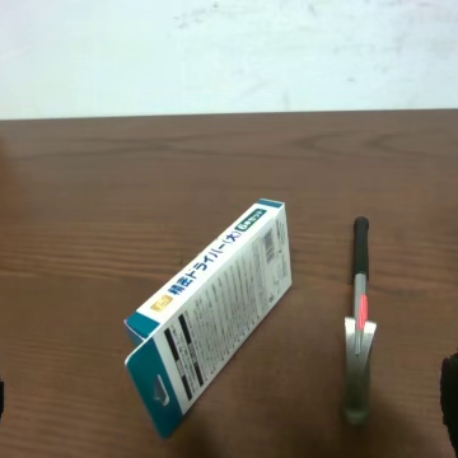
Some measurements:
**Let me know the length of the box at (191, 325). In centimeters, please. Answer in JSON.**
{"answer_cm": 14.5}

